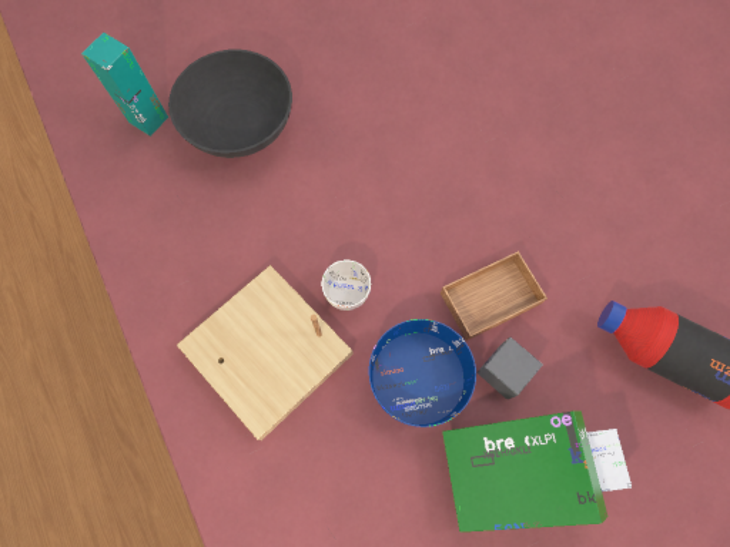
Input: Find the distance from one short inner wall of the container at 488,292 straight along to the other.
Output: 8.7cm
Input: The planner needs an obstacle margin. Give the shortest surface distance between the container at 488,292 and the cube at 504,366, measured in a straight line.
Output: 1.9cm
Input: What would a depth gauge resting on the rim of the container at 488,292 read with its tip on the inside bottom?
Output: 2.0cm
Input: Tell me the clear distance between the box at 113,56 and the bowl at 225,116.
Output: 1.8cm
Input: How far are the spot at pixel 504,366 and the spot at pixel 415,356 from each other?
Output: 8.9cm
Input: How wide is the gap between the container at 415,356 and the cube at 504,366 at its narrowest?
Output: 1.0cm
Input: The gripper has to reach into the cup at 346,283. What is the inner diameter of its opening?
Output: 4.7cm
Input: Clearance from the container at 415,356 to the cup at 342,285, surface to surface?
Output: 4.0cm
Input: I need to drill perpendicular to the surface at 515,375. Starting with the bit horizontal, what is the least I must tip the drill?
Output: 90 degrees
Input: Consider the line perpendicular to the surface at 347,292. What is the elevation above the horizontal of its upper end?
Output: 90 degrees
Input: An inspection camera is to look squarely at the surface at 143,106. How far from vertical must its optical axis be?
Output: 90 degrees
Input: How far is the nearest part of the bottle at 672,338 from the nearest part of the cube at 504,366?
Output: 7.4cm
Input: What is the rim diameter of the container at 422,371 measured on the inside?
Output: 9.8cm
